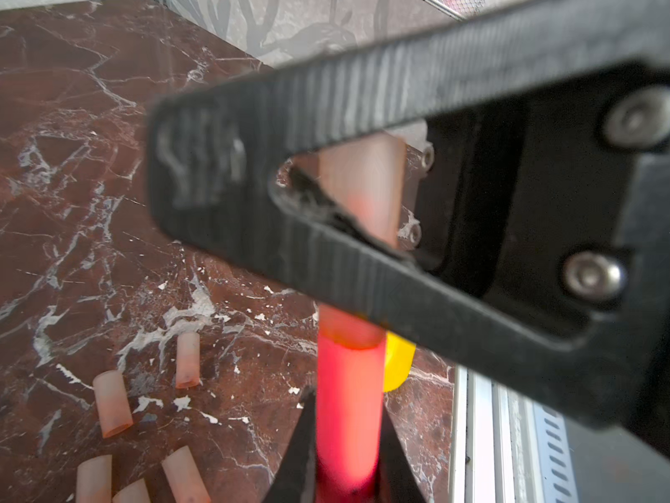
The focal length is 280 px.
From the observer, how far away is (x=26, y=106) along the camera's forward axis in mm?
319

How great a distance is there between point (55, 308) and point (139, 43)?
1.402 feet

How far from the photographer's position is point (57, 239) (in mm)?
249

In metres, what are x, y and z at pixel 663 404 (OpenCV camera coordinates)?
(0.052, 0.023, 0.043)

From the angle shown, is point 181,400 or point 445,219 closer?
point 445,219

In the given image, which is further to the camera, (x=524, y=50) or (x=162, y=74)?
(x=162, y=74)

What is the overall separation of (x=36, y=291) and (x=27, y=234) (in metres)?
0.055

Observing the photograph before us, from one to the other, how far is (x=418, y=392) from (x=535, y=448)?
0.417 feet

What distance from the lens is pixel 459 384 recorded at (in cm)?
28.5

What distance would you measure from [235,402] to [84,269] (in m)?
0.163

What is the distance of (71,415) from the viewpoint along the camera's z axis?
190mm

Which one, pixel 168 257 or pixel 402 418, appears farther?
pixel 168 257

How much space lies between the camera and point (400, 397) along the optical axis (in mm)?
259

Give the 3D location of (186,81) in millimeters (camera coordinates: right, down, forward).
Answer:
(-224, -242, 437)

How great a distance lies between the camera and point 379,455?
6.6 cm

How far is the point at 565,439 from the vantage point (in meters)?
0.283

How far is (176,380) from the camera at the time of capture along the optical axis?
21.1 cm
